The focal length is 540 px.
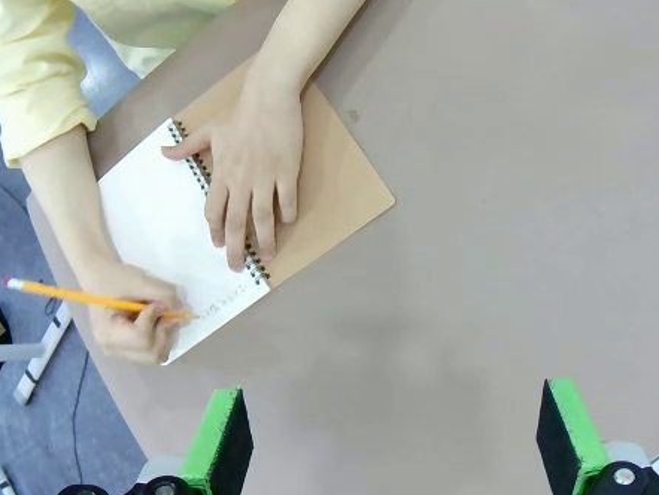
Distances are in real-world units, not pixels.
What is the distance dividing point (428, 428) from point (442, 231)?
0.559 feet

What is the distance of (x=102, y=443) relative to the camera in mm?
1594

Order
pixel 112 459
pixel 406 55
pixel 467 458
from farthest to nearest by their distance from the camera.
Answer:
pixel 112 459 → pixel 406 55 → pixel 467 458

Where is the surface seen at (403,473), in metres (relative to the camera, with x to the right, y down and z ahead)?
(0.063, 0.200, 0.446)

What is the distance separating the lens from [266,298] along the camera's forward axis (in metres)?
0.49

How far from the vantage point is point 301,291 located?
0.48m

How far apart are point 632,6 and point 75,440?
1.89 meters

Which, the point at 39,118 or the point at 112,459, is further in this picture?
the point at 112,459

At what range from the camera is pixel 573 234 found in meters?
0.42

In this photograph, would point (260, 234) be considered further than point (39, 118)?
No

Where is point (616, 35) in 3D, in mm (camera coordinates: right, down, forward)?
(258, -192, 414)

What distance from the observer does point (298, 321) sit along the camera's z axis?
0.48 meters

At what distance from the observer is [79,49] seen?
1.68m

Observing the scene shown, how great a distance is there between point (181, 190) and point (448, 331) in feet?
0.95

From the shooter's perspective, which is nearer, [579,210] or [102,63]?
[579,210]

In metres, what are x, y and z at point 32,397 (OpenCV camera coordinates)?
(-1.069, 0.539, 1.683)

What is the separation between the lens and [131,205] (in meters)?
0.54

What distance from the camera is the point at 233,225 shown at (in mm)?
467

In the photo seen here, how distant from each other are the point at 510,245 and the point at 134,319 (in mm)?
341

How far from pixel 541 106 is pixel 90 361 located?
160.4cm

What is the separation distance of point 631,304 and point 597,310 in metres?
0.03

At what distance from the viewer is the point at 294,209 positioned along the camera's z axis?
473 millimetres

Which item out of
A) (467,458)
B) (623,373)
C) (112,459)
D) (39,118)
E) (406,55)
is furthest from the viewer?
(112,459)
